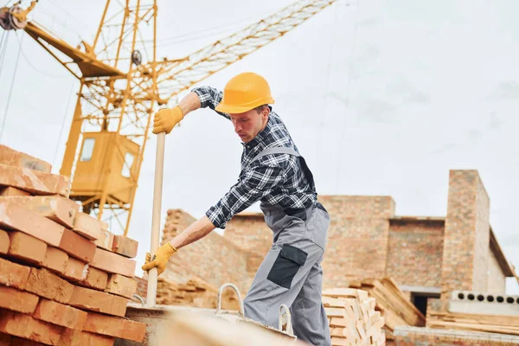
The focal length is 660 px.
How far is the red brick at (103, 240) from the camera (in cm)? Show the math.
Opposite edges: (94, 241), (112, 246)
Physical span ≈ 9.5 cm
Span in the image = sqrt((112 - 94)^2 + (246 - 241)^2) = 19 px
Distance from the camera = focal length * physical span / span in the image = 660 * 9.5 / 19 = 330.0 cm
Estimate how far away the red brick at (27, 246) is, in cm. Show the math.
Opposite edges: (8, 234), (46, 249)
Physical span ≈ 17.4 cm
Span in the image = sqrt((46 - 8)^2 + (249 - 234)^2) = 41 px
Distance from the camera = focal length * physical span / span in the image = 660 * 17.4 / 41 = 280.1 cm
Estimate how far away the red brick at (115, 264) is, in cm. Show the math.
Opposite edges: (93, 257), (135, 271)
Physical span ≈ 22.4 cm
Span in the image = sqrt((135 - 93)^2 + (271 - 257)^2) = 44 px
Distance from the camera = focal length * physical span / span in the image = 660 * 22.4 / 44 = 336.0 cm
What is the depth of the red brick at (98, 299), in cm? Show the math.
Opposite edges: (71, 295), (126, 308)
Physical span ≈ 27.4 cm
Span in the image = sqrt((126 - 71)^2 + (308 - 295)^2) = 57 px
Distance from the camera = focal length * physical span / span in the image = 660 * 27.4 / 57 = 317.3 cm
